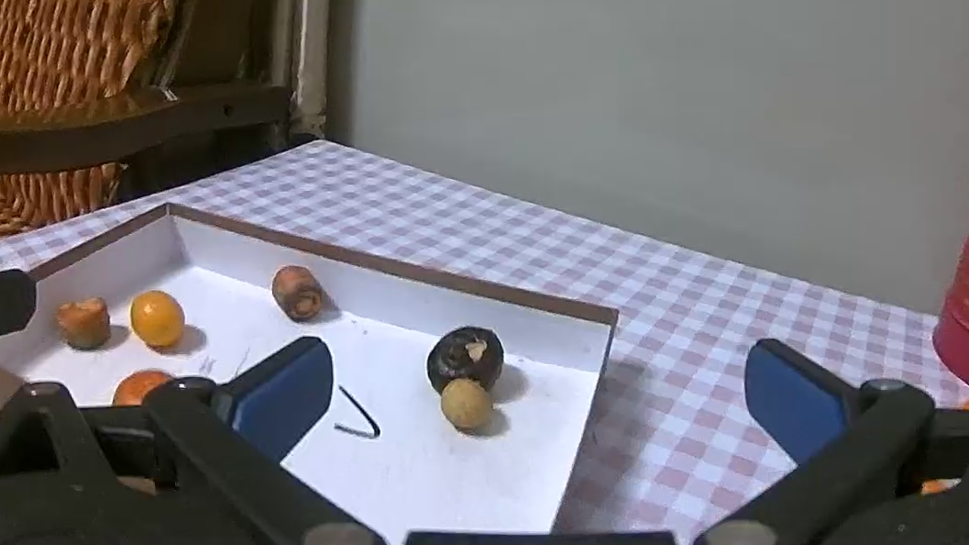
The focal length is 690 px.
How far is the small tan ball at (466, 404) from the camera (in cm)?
33.9
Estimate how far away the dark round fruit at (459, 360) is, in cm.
36.7
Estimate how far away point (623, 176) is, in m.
0.663
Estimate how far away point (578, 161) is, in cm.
68.6
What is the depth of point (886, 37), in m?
0.512
